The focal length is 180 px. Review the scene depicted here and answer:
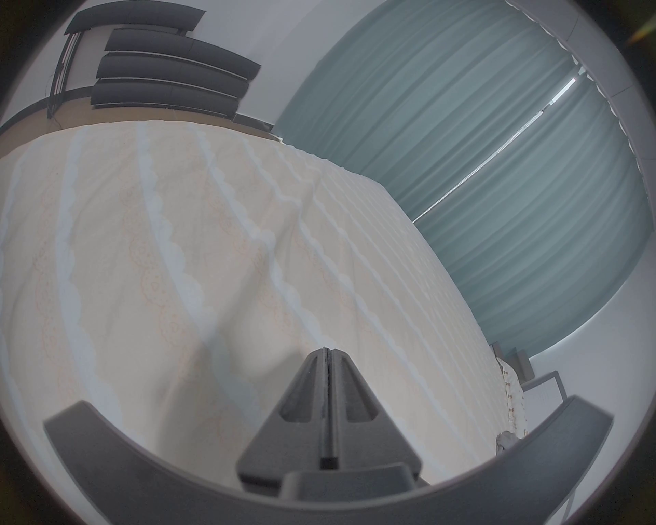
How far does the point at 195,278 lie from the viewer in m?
0.10

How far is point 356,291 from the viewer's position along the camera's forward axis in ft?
0.70

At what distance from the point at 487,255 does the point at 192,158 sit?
1539mm

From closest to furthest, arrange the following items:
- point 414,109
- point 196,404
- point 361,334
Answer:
point 196,404, point 361,334, point 414,109

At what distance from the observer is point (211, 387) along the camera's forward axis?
73mm

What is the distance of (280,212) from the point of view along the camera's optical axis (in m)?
0.20

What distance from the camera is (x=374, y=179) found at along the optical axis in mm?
1272

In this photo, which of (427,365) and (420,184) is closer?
(427,365)

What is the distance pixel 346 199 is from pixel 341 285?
0.26 metres

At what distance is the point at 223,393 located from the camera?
7.6 cm

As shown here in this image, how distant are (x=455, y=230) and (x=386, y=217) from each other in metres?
0.87

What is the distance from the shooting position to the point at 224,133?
0.22 meters

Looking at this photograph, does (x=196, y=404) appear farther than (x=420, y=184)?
No

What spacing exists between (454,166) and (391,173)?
1.498ft

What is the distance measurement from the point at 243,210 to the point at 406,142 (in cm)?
139.3

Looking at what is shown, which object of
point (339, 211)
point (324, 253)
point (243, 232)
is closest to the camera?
point (243, 232)

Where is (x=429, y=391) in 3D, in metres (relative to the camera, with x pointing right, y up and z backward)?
(0.143, -0.181, -0.193)

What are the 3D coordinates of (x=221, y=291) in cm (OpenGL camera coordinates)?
(-7.2, -2.0, -11.0)

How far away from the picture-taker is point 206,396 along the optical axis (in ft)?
0.23

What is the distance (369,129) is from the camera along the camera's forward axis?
1.17m

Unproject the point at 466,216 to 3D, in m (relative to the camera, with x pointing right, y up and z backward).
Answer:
(0.958, 0.321, -1.006)

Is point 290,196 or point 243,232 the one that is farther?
point 290,196

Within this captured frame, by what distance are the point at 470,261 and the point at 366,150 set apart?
1.15 meters
